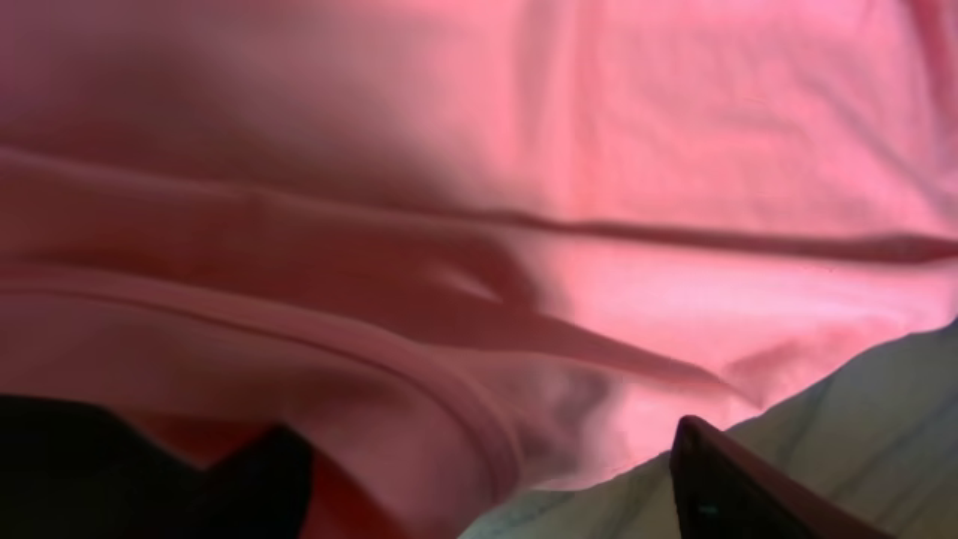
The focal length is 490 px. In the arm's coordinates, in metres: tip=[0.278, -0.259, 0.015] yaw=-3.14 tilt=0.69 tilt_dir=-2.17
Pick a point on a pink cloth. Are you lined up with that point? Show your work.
Pink cloth: at (467, 232)
Going straight down, the gripper lands at: (441, 421)
Gap right in the picture: about 0.007 m
Gap up in the picture: about 0.046 m
Picture right, in the arm's axes = (cos(yaw), sin(yaw)) = (cos(-3.14), sin(-3.14)) = (-1.000, -0.002)
Picture up, in the arm's axes = (-sin(yaw), cos(yaw)) = (0.002, -1.000)
Move = gap right * picture right + gap up * picture up = 0.007 * (-1.000, -0.002) + 0.046 * (0.002, -1.000) = (-0.007, -0.046) m
Goal = tip + move = (0.278, -0.259) + (-0.007, -0.046) = (0.271, -0.305) m
Length of the move = sqrt((-0.007)^2 + (-0.046)^2) = 0.047 m
Lined up (within 0.02 m)? 0.047 >= 0.02, so no
